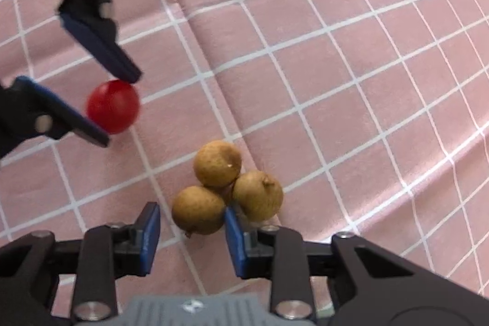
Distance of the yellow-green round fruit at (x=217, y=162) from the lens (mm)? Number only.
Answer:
169
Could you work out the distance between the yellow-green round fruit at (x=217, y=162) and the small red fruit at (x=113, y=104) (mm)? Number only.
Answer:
59
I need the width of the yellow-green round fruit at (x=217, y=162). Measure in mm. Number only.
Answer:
24
